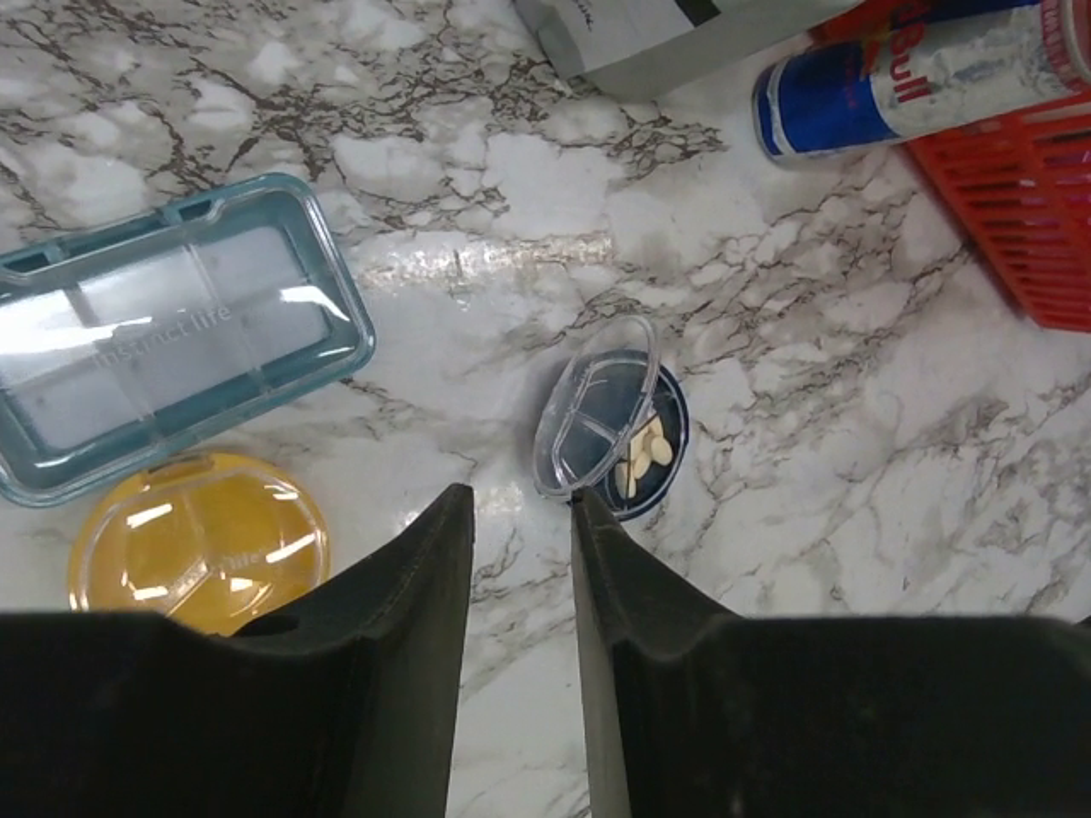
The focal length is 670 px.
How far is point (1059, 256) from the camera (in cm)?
38.4
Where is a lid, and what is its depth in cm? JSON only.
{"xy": [210, 541], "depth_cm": 21.6}
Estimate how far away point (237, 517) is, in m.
0.219
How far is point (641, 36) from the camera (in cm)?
22.3
